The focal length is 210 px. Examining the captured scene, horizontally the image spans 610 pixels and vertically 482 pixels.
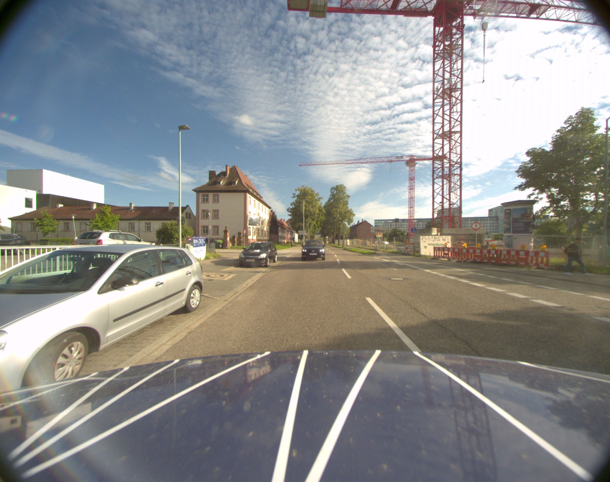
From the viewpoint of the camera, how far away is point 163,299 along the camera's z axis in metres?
3.68

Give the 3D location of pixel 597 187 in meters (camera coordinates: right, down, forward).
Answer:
(15.65, -3.00, 11.50)

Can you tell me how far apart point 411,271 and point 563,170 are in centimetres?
1075

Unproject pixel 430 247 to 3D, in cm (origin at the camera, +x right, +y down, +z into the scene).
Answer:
(1098, 31, 1888)

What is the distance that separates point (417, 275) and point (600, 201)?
13689 mm

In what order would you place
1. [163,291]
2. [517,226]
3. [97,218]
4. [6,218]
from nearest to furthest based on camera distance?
1. [163,291]
2. [517,226]
3. [97,218]
4. [6,218]

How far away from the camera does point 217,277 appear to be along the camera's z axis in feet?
29.8

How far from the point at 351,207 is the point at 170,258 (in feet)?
157

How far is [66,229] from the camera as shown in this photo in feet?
152

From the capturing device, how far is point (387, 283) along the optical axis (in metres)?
7.62

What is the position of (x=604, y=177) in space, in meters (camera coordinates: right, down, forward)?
(17.82, -3.93, 12.81)

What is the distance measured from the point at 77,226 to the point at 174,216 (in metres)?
21.6

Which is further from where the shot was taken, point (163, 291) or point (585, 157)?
point (585, 157)

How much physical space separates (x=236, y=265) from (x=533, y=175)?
19008 mm

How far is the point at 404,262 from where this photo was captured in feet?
49.2

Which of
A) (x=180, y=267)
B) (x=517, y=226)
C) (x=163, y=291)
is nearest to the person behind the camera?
(x=163, y=291)

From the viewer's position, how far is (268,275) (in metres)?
10.4

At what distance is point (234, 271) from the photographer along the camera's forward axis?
37.1 ft

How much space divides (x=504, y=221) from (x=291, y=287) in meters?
16.0

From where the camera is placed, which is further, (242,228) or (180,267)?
(242,228)

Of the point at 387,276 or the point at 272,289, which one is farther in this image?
the point at 387,276

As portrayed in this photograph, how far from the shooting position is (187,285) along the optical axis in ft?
14.5

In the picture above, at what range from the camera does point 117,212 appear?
47.1m
